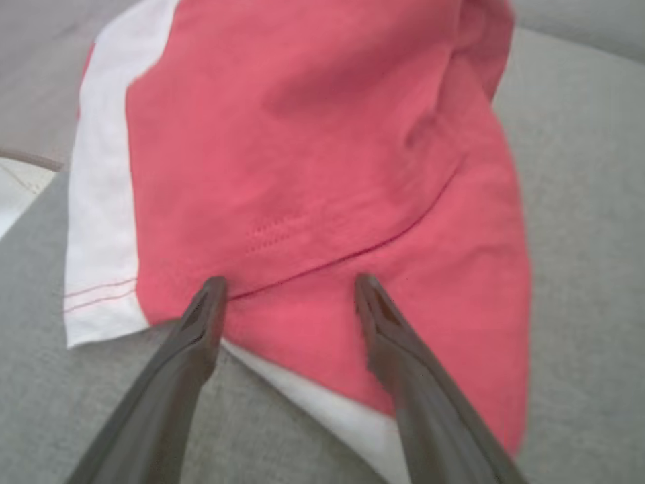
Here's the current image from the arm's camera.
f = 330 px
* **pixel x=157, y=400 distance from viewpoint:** 59 millimeters
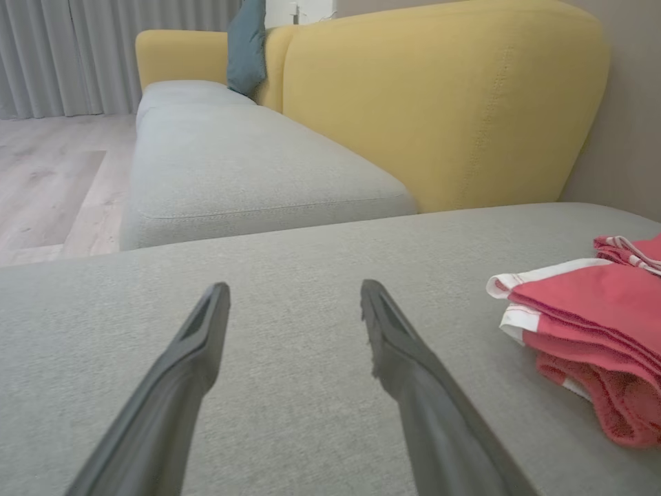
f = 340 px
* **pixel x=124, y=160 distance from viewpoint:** 1819 millimeters
